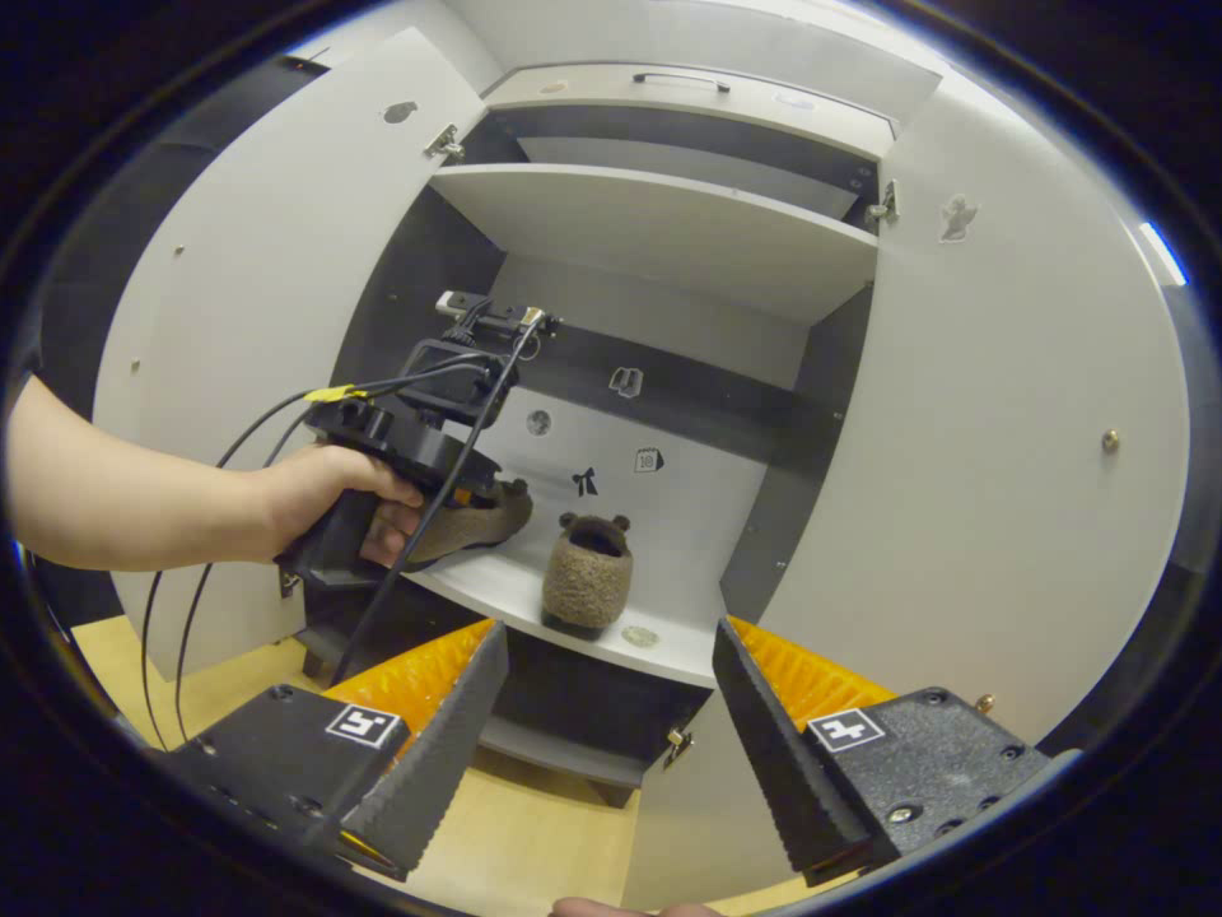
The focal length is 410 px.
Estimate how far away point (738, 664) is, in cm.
11.1
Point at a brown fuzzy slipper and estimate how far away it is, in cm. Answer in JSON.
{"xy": [588, 571], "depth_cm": 30.8}
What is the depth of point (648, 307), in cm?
54.3
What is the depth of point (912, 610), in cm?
13.9
